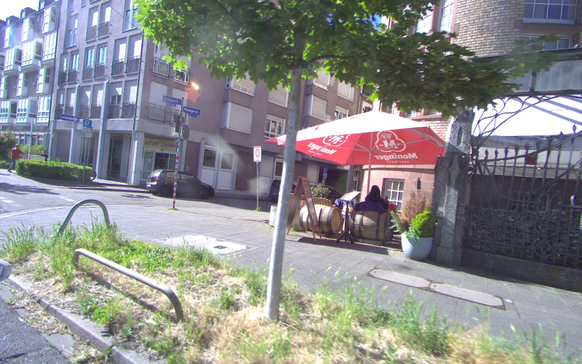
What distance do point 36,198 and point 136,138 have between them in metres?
9.62

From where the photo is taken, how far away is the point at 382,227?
654cm

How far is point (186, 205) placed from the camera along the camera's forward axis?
1362 centimetres

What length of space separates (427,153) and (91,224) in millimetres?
8763

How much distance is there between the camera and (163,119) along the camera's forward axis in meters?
19.5

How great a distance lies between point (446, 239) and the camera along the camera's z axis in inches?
209

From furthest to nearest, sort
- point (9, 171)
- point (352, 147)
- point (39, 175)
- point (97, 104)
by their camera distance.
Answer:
point (97, 104) > point (9, 171) > point (39, 175) > point (352, 147)

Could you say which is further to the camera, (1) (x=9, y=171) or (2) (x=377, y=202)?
(1) (x=9, y=171)

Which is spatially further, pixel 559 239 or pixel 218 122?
pixel 218 122

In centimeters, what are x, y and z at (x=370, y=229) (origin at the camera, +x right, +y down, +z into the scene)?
(173, 85, 665)

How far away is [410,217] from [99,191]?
15514 mm

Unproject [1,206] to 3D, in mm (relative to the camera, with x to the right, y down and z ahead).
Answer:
(-7776, 409, 7984)

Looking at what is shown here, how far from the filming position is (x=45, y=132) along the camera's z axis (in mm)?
28872

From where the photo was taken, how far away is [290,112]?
8.73ft

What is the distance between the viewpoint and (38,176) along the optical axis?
15.6 m

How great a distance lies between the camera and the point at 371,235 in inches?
263

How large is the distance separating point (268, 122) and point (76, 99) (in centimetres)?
1457

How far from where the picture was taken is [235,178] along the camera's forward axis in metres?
23.5

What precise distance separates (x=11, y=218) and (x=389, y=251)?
8239 mm

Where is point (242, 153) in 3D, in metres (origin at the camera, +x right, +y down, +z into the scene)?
(-4.01, -2.82, 23.82)

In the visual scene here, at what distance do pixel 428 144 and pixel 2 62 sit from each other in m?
49.0

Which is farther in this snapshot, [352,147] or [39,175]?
[39,175]

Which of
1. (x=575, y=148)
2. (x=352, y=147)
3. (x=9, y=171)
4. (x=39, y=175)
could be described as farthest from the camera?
(x=9, y=171)
